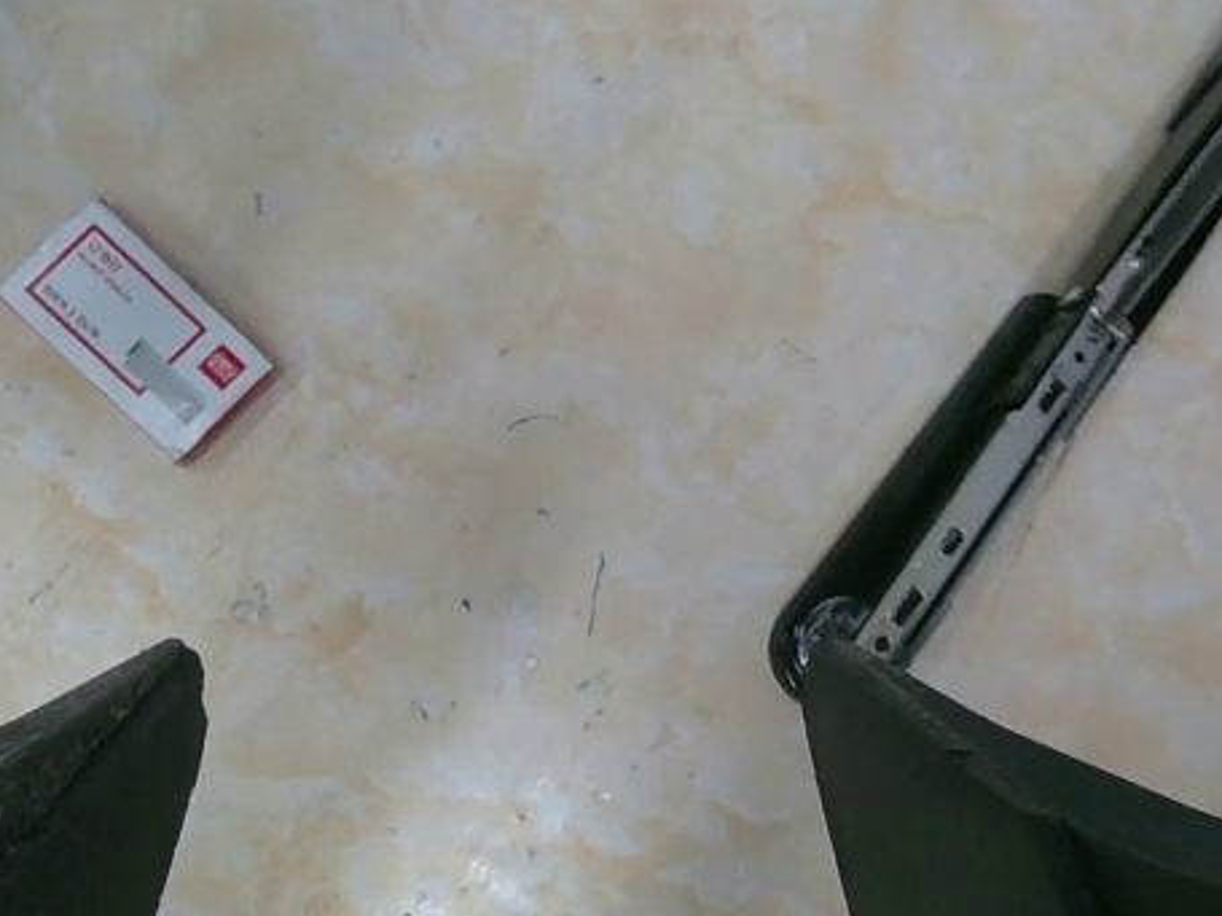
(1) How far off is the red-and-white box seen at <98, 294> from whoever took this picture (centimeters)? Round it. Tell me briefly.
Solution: The red-and-white box seen at <98, 294> appears at a camera distance of 30 cm.
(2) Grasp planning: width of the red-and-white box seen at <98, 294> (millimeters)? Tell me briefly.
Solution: The physical width of the red-and-white box seen at <98, 294> comes out to 39 mm.
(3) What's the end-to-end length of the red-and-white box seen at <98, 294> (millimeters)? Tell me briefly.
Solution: Measured along its longest side, the red-and-white box seen at <98, 294> is about 71 mm.
